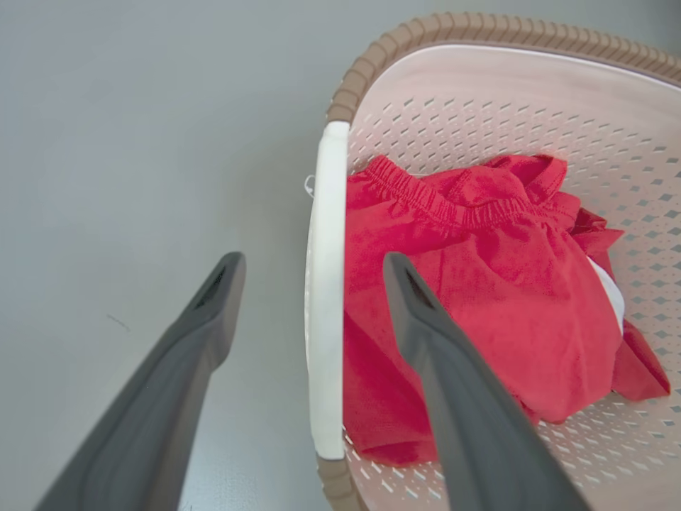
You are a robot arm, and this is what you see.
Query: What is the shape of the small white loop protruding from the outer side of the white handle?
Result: A small, curved ring
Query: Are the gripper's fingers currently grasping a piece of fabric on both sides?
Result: No, the gripper's fingers are open and are not grasping any fabric.
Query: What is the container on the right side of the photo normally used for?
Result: Holding laundry or household items
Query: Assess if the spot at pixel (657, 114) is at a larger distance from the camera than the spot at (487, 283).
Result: yes
